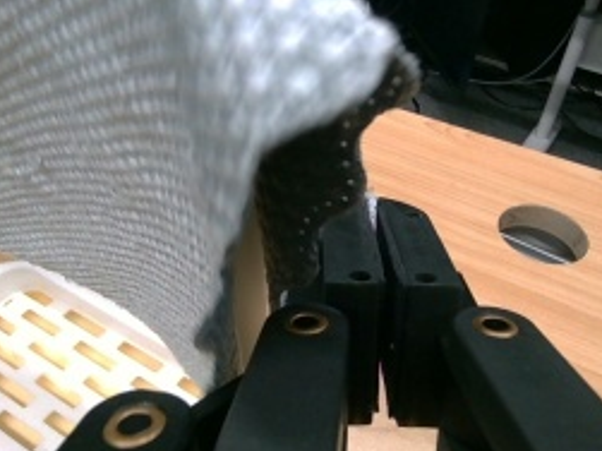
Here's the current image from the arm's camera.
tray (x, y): (17, 361)
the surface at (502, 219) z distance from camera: 300 millimetres.
